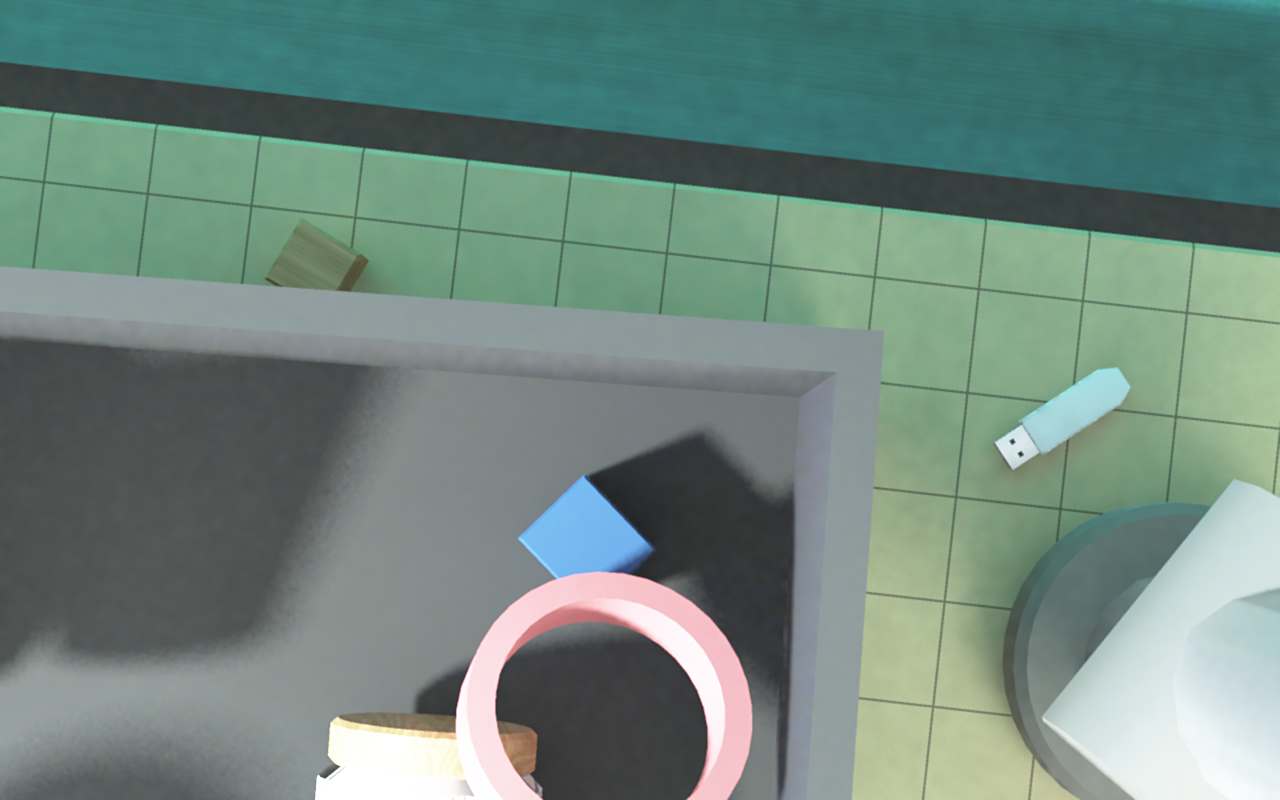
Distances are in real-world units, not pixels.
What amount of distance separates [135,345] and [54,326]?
0.275 ft

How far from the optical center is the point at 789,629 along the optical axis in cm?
87.7

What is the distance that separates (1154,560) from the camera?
2.888 feet

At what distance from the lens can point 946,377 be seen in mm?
918

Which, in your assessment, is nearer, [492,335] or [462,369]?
[492,335]

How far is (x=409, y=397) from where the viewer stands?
0.913m

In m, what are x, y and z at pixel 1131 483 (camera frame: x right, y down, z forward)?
(0.176, 0.030, 0.916)

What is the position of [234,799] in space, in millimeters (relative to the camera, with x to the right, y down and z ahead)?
(-144, 142, 907)

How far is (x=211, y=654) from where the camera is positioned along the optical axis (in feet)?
2.984

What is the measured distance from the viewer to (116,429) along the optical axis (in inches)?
35.94

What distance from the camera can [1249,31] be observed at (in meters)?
1.075

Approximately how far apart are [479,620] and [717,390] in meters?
0.118

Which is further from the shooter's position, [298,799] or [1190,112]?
[1190,112]

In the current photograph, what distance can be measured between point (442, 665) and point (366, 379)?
0.106 meters

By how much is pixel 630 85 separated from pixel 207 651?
0.570 m

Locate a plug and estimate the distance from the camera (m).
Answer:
(1063, 416), 0.909 m

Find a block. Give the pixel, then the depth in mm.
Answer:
(586,535), 875 mm

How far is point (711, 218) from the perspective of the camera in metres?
0.920
